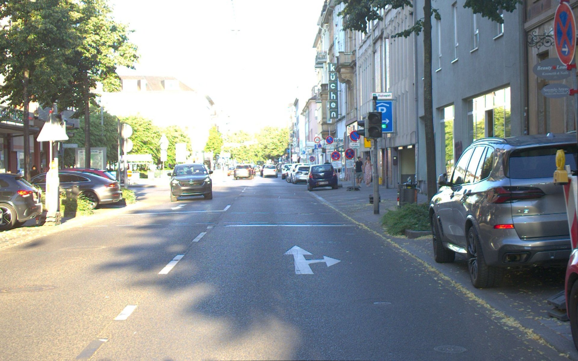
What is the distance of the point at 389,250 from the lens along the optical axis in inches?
701

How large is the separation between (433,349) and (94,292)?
194 inches

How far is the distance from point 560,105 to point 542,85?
1836mm

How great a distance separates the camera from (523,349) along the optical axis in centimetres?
853

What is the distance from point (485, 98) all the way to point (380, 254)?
16.1 metres

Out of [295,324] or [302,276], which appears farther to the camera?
[302,276]

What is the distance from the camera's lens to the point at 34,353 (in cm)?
824

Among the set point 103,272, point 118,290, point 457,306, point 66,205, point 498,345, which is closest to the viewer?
point 498,345

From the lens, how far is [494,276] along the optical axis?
11763 millimetres

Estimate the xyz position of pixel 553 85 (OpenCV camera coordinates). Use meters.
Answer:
(6.40, -2.19, 24.80)

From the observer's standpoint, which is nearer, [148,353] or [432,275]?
[148,353]

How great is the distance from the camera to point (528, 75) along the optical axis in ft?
85.4

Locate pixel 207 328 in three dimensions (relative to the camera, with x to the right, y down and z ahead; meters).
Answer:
(-0.72, 1.38, 9.41)

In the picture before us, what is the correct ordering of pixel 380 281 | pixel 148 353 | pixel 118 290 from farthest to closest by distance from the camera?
1. pixel 380 281
2. pixel 118 290
3. pixel 148 353

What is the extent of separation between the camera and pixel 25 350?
27.7 ft

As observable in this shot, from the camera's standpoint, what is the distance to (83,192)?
107ft

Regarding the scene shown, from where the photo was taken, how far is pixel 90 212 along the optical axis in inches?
1264

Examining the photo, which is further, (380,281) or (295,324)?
(380,281)

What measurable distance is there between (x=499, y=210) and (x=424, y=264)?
4.02 meters

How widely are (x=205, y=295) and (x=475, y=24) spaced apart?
904 inches

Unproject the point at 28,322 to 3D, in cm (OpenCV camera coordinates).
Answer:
(-250, 140, 996)

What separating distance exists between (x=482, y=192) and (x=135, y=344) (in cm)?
514

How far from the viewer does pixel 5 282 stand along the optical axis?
1360 centimetres
